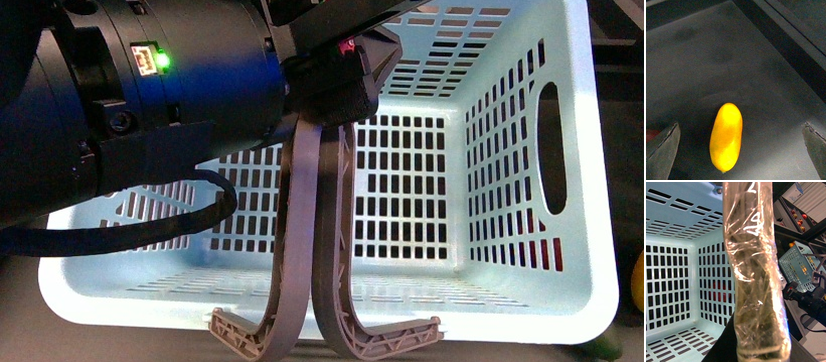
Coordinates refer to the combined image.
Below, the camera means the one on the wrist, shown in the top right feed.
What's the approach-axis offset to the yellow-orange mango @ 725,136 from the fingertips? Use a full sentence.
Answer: In the pointing direction, the distance still to close between the jaws and the yellow-orange mango @ 725,136 is 107 millimeters.
